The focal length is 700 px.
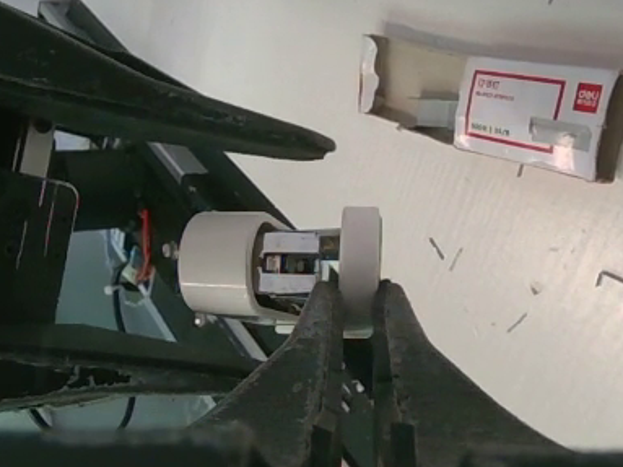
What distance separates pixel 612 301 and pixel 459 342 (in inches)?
3.16

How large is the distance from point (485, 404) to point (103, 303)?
60.4cm

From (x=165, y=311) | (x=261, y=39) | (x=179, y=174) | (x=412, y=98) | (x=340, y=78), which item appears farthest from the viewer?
(x=165, y=311)

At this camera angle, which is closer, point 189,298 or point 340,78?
point 189,298

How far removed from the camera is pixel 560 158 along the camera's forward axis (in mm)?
242

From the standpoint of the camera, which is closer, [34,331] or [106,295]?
[34,331]

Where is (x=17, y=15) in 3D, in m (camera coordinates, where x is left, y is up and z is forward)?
(0.058, 0.043, 0.141)

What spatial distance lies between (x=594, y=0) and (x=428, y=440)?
8.62 inches

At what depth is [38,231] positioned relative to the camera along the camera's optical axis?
184mm

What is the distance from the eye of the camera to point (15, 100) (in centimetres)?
14.6

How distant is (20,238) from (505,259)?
185mm

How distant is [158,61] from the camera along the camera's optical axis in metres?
0.538

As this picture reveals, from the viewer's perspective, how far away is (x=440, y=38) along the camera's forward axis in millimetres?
303

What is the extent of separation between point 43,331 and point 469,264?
190 millimetres

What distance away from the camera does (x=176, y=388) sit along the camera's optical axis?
0.148 meters

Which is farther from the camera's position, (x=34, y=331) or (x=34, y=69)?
(x=34, y=331)

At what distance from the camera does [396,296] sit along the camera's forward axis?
0.428 ft

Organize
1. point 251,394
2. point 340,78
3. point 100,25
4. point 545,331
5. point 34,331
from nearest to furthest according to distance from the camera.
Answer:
point 251,394 → point 34,331 → point 545,331 → point 340,78 → point 100,25

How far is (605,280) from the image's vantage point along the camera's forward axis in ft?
0.814

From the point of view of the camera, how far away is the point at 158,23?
53.2 centimetres

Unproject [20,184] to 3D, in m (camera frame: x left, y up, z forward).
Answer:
(0.072, 0.012, 0.179)

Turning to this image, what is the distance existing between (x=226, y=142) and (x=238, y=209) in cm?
31.0

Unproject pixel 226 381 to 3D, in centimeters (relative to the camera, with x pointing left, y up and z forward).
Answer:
(1.7, -3.1, 15.0)
